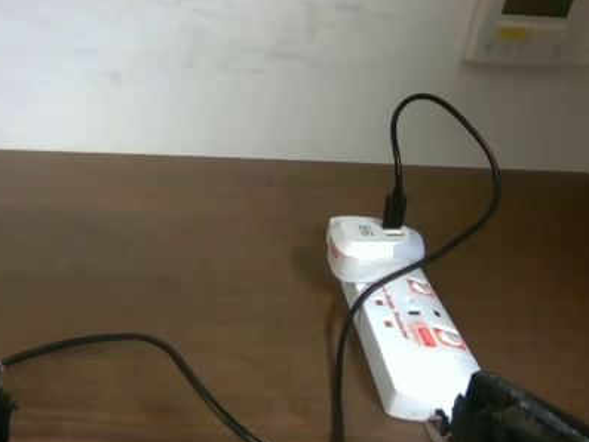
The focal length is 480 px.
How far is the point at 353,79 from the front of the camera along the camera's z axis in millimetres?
592

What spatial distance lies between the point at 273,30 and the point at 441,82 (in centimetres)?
21.8

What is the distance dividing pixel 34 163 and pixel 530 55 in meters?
0.601

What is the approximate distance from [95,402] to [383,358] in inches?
7.11

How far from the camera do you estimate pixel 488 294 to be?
17.08 inches

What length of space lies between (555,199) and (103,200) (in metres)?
0.540

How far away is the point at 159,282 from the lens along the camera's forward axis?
38.2 centimetres

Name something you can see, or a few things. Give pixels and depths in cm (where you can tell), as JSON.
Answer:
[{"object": "cable", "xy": [160, 343]}, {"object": "wall panel", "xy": [545, 5], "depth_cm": 57.2}]

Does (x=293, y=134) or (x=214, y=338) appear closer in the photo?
(x=214, y=338)

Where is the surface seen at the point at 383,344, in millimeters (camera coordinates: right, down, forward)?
(56, 81, 323)

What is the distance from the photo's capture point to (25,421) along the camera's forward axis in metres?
0.258

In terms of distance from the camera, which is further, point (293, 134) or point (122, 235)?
point (293, 134)

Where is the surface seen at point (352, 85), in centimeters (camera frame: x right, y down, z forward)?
(6.8, -16.5, 59.5)

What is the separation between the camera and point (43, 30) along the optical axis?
1.646ft

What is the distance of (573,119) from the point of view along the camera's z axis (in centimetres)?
67.0

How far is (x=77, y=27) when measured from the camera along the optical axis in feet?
1.662

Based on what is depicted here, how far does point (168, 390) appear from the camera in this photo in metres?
0.293

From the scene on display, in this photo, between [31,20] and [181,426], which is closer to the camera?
[181,426]
